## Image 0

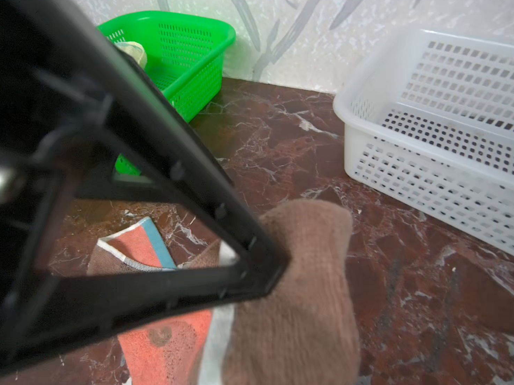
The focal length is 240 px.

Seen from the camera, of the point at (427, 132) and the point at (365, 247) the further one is the point at (427, 132).
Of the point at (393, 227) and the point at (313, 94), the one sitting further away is the point at (313, 94).
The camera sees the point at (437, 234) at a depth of 30 cm.
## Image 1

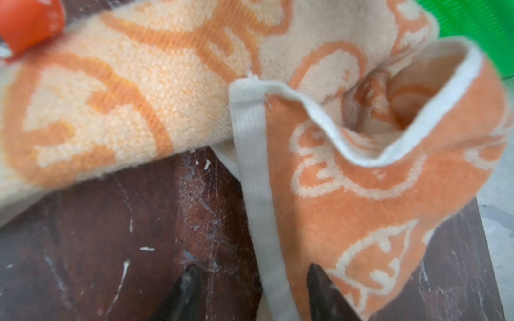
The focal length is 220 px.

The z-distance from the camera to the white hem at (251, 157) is 9 cm.
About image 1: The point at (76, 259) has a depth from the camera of 8 cm.
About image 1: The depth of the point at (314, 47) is 9 cm.
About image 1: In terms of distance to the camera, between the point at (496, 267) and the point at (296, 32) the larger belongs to the point at (496, 267).
